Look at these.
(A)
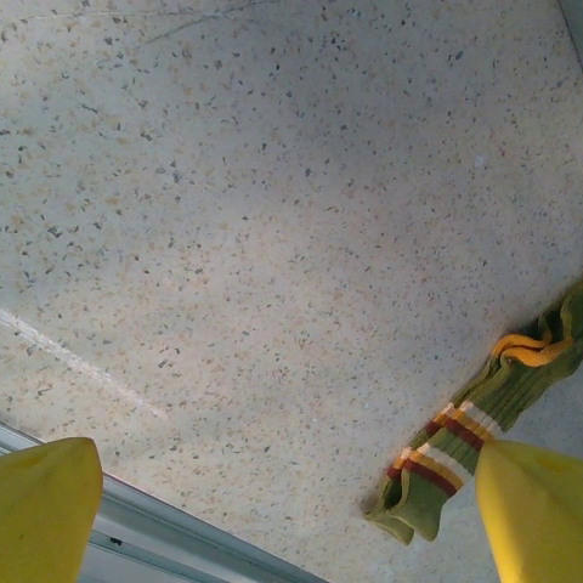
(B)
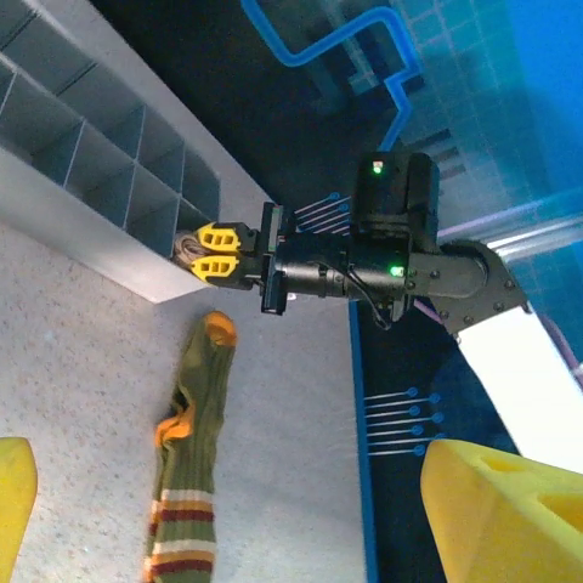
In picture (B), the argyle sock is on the left.
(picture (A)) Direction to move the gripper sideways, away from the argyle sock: left.
